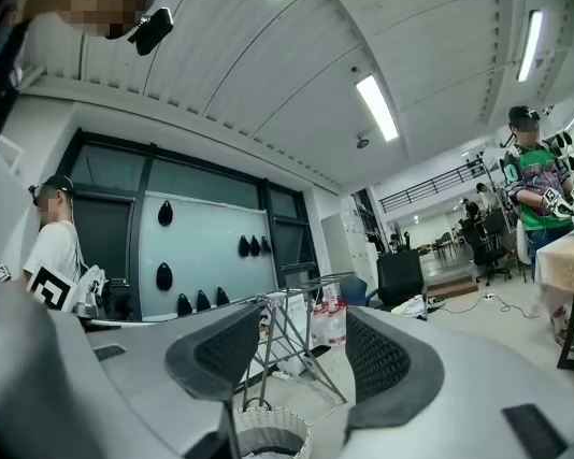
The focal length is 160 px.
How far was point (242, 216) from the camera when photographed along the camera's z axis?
7.130 feet

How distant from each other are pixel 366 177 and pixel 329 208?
1.22 meters

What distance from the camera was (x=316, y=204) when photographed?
2998mm

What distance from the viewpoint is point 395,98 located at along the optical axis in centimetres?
145.7

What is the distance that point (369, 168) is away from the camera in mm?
3219

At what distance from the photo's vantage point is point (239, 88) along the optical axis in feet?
4.39

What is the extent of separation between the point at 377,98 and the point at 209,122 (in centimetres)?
189.4

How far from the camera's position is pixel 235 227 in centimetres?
205.8

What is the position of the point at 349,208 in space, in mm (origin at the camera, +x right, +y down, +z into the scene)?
(1758, -600, 4318)

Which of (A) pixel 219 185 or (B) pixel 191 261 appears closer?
(B) pixel 191 261

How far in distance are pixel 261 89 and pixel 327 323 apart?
2599 millimetres

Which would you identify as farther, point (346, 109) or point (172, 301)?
point (346, 109)

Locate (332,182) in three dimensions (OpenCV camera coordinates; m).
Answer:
(1.076, -1.120, 3.650)

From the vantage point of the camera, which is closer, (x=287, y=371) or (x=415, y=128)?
(x=287, y=371)

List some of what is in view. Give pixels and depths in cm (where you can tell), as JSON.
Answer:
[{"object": "rack", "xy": [299, 318], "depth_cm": 147.8}, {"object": "basket", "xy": [269, 447]}]

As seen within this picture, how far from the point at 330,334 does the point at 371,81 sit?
2.51 meters

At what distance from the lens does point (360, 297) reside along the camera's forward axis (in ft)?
6.42

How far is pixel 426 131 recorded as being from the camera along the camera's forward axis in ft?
6.73
